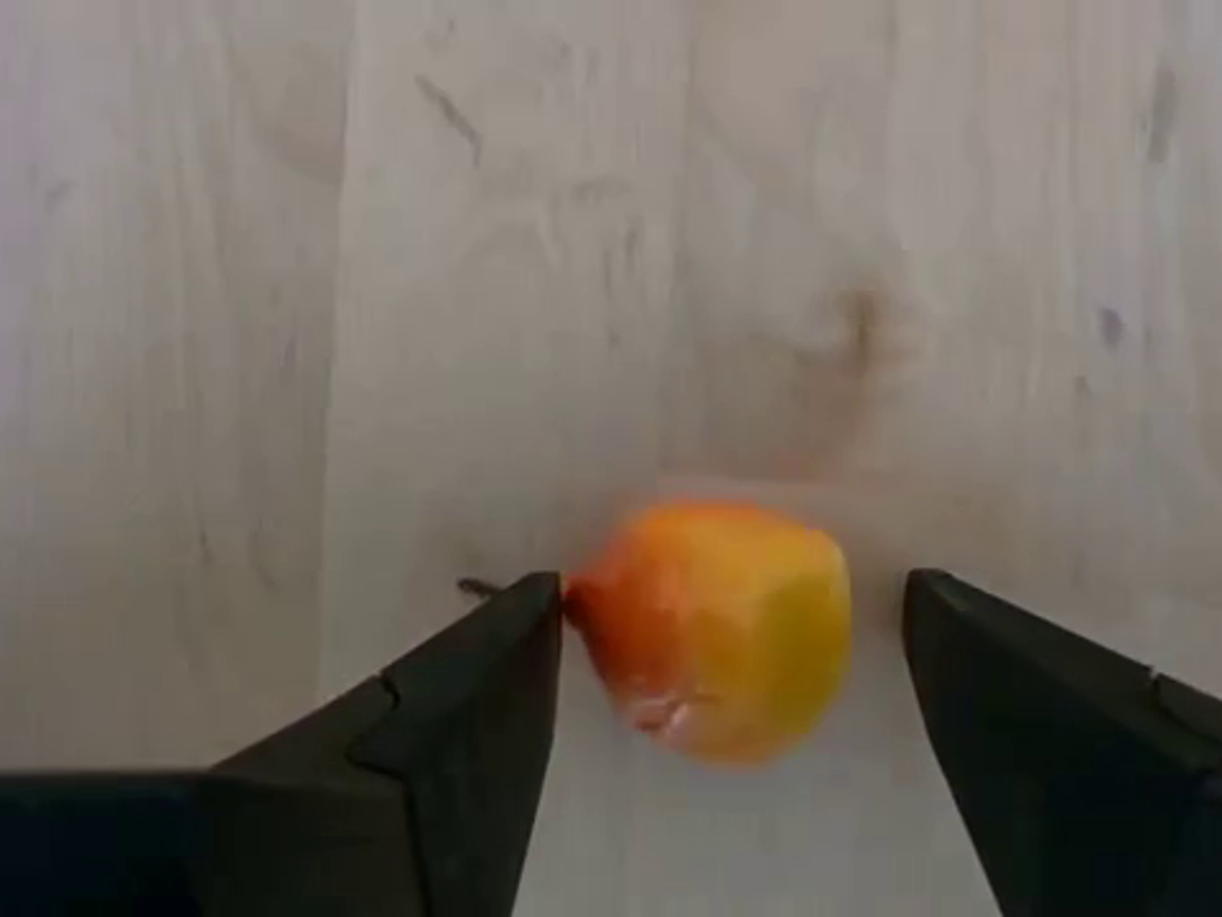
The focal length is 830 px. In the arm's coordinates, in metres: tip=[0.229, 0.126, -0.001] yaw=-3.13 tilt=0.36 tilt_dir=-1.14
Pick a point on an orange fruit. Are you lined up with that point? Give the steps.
Orange fruit: at (711, 597)
Spot straight below the gripper: (730, 605)
Error right in the picture ≈ -0.002 m
Error up in the picture ≈ 0.003 m
Picture right, in the arm's axes = (cos(yaw), sin(yaw)) = (cos(-3.13), sin(-3.13)) = (-1.000, -0.012)
Picture up, in the arm's axes = (-sin(yaw), cos(yaw)) = (0.012, -1.000)
Move = error right · picture right + error up · picture up = -0.002 · (-1.000, -0.012) + 0.003 · (0.012, -1.000) = (0.002, -0.003) m
Goal = tip + move = (0.229, 0.126) + (0.002, -0.003) = (0.231, 0.123) m
Length of the move = √(0.002² + (-0.003)²) = 0.004 m
Lined up (within 0.02 m)? 0.004 < 0.02, so yes
